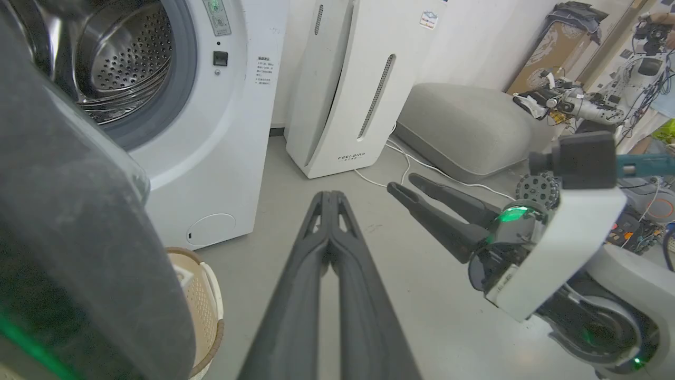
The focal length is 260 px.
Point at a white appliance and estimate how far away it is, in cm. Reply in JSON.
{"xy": [371, 35], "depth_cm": 70.1}
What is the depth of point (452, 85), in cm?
140.7
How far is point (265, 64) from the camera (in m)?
0.432
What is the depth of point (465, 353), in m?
0.651
